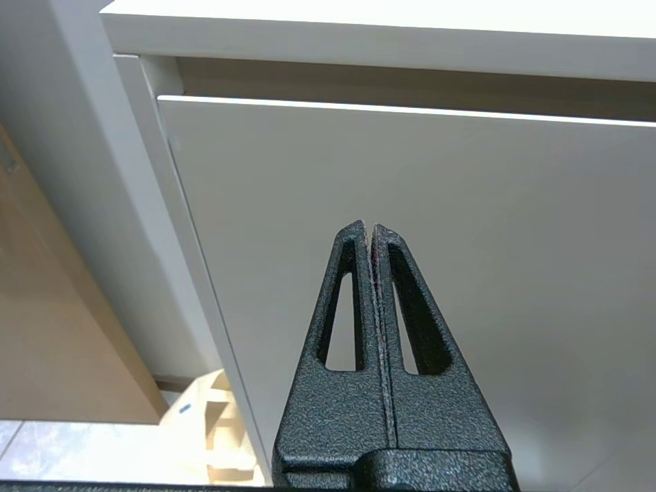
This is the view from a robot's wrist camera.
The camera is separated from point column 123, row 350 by 996 mm.
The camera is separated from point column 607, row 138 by 298 mm.
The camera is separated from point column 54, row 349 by 980 mm.
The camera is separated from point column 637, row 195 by 327 mm.
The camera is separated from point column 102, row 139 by 689 mm.
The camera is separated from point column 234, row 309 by 483 mm.
